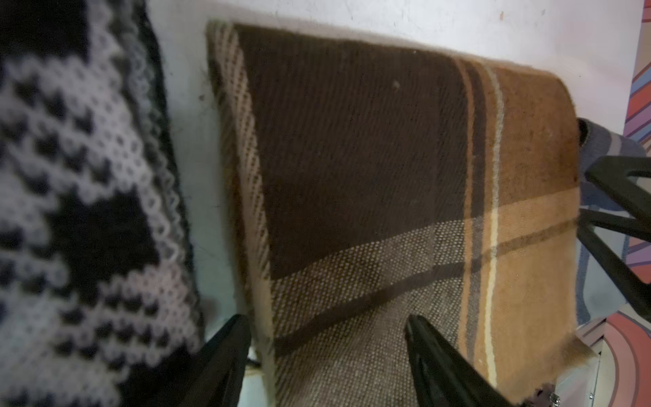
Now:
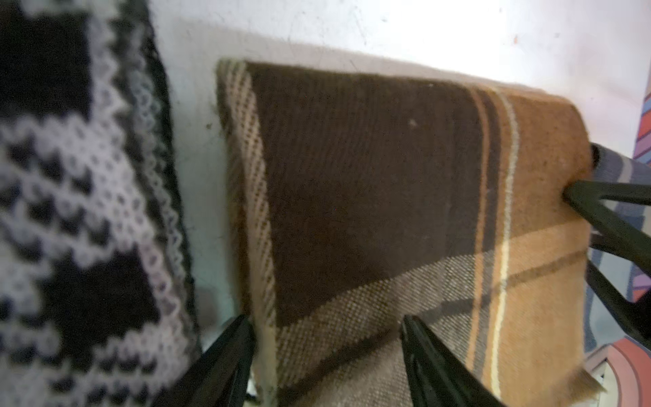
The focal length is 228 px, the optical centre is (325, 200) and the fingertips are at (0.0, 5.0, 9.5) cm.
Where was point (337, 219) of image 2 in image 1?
[326, 177]
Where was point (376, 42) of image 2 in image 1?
[362, 17]
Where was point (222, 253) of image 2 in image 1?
[218, 221]
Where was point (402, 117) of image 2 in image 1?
[386, 80]
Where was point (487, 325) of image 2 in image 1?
[478, 290]
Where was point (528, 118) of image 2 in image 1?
[513, 88]
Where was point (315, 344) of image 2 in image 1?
[309, 299]
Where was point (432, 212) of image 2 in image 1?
[420, 177]
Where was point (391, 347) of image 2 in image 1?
[384, 309]
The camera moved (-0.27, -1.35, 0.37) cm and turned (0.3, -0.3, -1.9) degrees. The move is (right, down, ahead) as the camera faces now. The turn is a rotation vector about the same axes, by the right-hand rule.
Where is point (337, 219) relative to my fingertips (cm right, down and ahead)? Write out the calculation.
Match in image 1: (326, 177)
Lens distortion: small, but non-square pixels can throw off triangulation
Estimated depth ≈ 8.3 cm
Right of the camera = (x − centre x) × depth ÷ focal length = (337 − 325) × 8.3 ÷ 228 = 0.4 cm
Down from the camera = (y − centre y) × depth ÷ focal length = (219 − 200) × 8.3 ÷ 228 = 0.7 cm
Offset = (right, down, depth) − fingertips = (0.4, 0.7, 8.3) − (0.0, 5.0, 9.5) = (0.4, -4.3, -1.2) cm
If I closed now, would that point be between the fingertips? no
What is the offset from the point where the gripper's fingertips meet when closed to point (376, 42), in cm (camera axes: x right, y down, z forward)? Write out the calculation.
Match in image 1: (362, 17)
Lens distortion: small
Corrected for the turn = (362, 17) rotated by (-0.3, 0.3, 1.9) degrees = (369, 20)
Shift in y = 20 − 42 = -22 px
Pixels from centre = 20 − 200 = -180 px
Depth = (focal length × move down − pixels from centre × move ahead) ÷ shift = (228 × (-1.35) − (-180) × 0.37) ÷ (-22) = (-307.8 − (-66.6)) ÷ (-22) = -241.2 ÷ (-22) = 11.0 cm
Right of the camera ≈ 2.4 cm
Down from the camera ≈ -7.1 cm
Offset = (right, down, depth) − fingertips = (2.4, -7.1, 11.0) − (0.0, 5.0, 9.5) = (2.4, -12.1, 1.5) cm
If I closed now, would that point be between the fingertips? no
